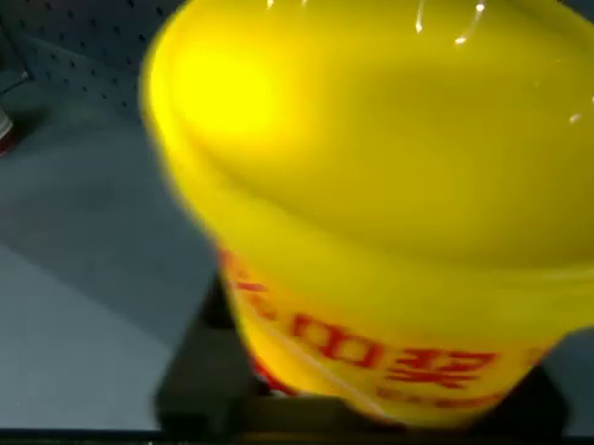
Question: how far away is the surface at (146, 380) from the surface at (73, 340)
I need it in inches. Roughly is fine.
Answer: ~2in

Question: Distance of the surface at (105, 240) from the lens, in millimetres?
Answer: ~293mm

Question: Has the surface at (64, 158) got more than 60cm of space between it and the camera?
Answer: nope

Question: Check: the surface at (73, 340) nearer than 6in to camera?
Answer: nope

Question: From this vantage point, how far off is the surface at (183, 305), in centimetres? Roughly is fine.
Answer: ~26cm

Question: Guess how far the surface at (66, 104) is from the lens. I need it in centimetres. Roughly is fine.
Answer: ~39cm

